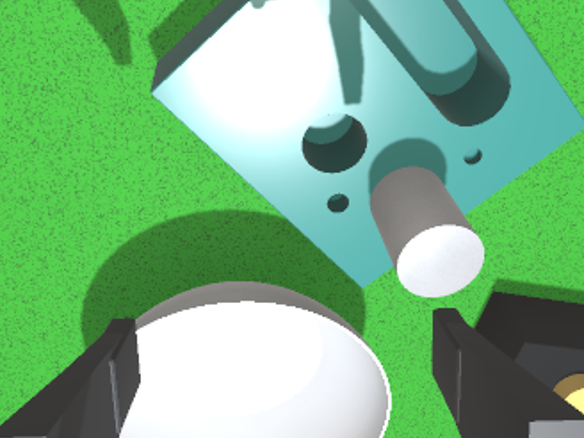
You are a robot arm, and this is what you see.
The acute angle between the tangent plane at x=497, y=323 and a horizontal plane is 90°.
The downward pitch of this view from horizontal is 57°.
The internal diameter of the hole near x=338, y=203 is 10 mm.
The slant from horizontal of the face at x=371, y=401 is 68°.
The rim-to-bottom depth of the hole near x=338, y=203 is 11 mm.
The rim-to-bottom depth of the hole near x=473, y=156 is 5 mm.
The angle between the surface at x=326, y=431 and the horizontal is 59°.
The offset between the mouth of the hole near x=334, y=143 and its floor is 28 mm.
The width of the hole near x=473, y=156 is 8 mm.
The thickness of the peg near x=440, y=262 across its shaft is 33 mm.
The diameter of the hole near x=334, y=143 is 27 mm.
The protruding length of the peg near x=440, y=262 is 45 mm.
